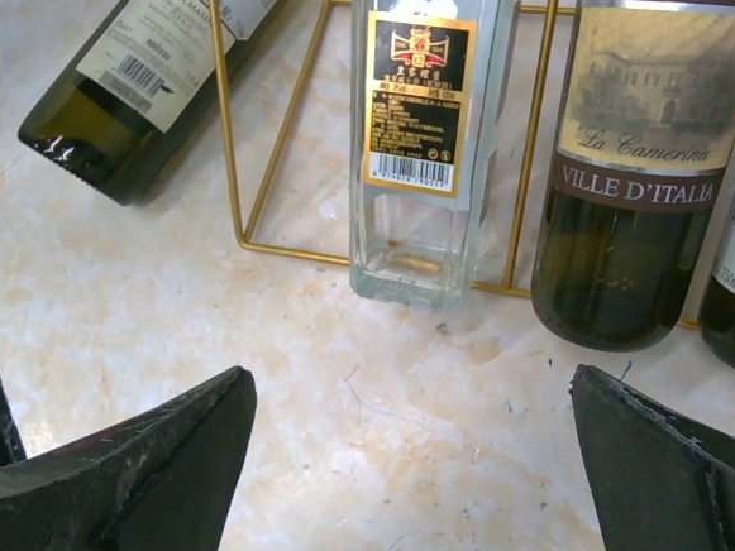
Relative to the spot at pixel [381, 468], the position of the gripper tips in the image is higher.
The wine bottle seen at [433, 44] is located 14.4 centimetres from the end effector's fingertips.
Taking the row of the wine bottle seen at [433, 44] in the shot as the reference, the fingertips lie below it.
